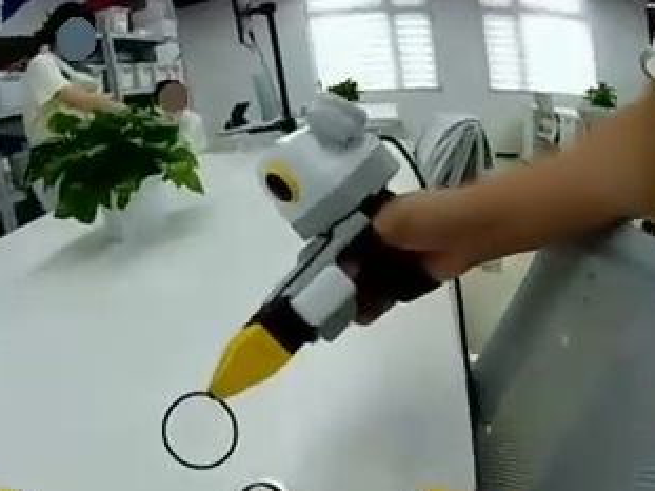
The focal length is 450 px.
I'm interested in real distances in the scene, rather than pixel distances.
[INFO] point (207, 95) ↔ point (209, 245) distance: 5.19 m
[INFO] depth reading for point (209, 245): 0.80 m
[INFO] point (207, 95) observed depth: 5.43 m
[INFO] point (47, 1) vs point (251, 123) nearer camera: point (251, 123)
[INFO] point (569, 226) camera depth: 0.29 m
[INFO] point (38, 369) vs point (5, 129) closest: point (38, 369)
